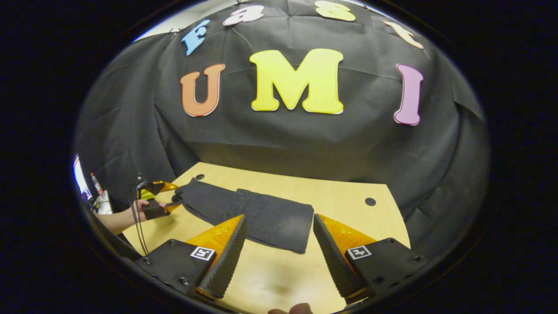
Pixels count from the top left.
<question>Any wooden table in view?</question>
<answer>Yes</answer>
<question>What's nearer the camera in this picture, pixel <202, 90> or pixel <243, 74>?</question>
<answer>Looking at pixel <202, 90> and pixel <243, 74>, what sits nearer the lens is pixel <243, 74>.</answer>
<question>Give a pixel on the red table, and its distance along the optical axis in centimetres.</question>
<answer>I can't tell, because I don't see any red table.</answer>
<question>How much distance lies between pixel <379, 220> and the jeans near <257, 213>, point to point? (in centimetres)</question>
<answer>The jeans near <257, 213> lies at a distance from pixel <379, 220> of about 48.0 centimetres.</answer>
